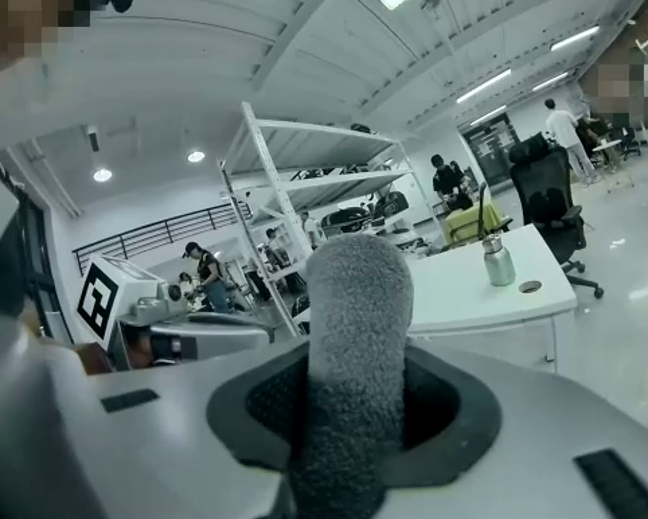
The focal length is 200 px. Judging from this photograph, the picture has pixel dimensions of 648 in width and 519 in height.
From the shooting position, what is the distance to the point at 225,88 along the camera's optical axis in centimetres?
156.8

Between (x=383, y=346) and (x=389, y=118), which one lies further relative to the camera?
(x=389, y=118)

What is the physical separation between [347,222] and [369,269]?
153.1cm

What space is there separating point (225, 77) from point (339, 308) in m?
2.449

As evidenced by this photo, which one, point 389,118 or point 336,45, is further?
point 389,118

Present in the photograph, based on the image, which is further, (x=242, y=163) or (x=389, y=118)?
(x=389, y=118)

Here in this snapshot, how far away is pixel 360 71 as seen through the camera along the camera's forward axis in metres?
1.980

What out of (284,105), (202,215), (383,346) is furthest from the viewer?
(202,215)

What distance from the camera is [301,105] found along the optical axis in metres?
2.317

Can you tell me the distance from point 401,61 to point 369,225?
2.612m

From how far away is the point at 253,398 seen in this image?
0.064 m

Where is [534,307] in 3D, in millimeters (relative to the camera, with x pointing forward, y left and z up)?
(298, -437, -118)

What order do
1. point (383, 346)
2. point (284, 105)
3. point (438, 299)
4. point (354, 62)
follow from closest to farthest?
1. point (383, 346)
2. point (438, 299)
3. point (354, 62)
4. point (284, 105)

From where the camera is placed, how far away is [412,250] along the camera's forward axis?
1.781m

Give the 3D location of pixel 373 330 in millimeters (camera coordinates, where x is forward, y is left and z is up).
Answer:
(69, -17, -25)

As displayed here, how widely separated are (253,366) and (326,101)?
3.262 metres

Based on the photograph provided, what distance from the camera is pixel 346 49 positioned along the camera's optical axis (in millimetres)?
1553

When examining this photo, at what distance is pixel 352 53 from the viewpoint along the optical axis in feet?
5.353

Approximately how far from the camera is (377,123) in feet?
11.257

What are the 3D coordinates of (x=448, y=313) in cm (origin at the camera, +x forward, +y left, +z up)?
(48.5, -32.9, -15.6)

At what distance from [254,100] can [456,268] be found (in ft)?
8.417

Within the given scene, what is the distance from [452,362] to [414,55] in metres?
3.500

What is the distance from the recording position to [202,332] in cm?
15.0
